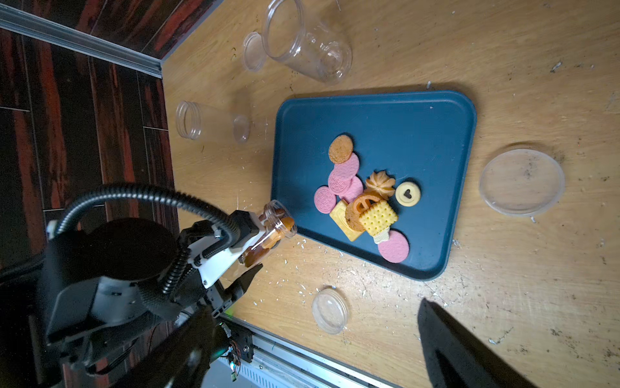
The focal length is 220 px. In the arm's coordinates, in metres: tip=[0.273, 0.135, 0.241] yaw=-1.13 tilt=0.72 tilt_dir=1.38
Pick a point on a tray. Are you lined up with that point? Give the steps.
Tray: at (418, 134)
Spot straight below the gripper: (417, 225)
Offset right in the image ~ -0.001 m
Offset up in the image ~ 0.108 m
Image right, in the arm's axes = (cos(yaw), sin(yaw)) = (cos(-1.13), sin(-1.13)) = (0.427, -0.904)
Image up, in the arm's axes = (-sin(yaw), cos(yaw)) = (0.904, 0.427)
Move = offset right * image right + offset up * image up = -0.001 * (0.427, -0.904) + 0.108 * (0.904, 0.427) = (0.097, 0.047) m
New position = tip + move = (0.273, 0.135) + (0.097, 0.047) = (0.370, 0.182) m
Length of the move = sqrt(0.097**2 + 0.047**2) = 0.108 m
Lined up (within 0.02 m)? 0.108 >= 0.02, so no
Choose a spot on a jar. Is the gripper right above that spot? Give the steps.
Jar: at (273, 228)
Spot straight below the gripper: (417, 225)
Offset right in the image ~ -0.159 m
Offset up in the image ~ -0.007 m
Image right, in the arm's axes = (cos(yaw), sin(yaw)) = (cos(-1.13), sin(-1.13)) = (0.427, -0.904)
Image up, in the arm's axes = (-sin(yaw), cos(yaw)) = (0.904, 0.427)
Move = offset right * image right + offset up * image up = -0.159 * (0.427, -0.904) + (-0.007) * (0.904, 0.427) = (-0.074, 0.141) m
New position = tip + move = (0.273, 0.135) + (-0.074, 0.141) = (0.199, 0.276) m
Length of the move = sqrt((-0.074)**2 + 0.141**2) = 0.159 m
Lined up (within 0.02 m)? 0.159 >= 0.02, so no
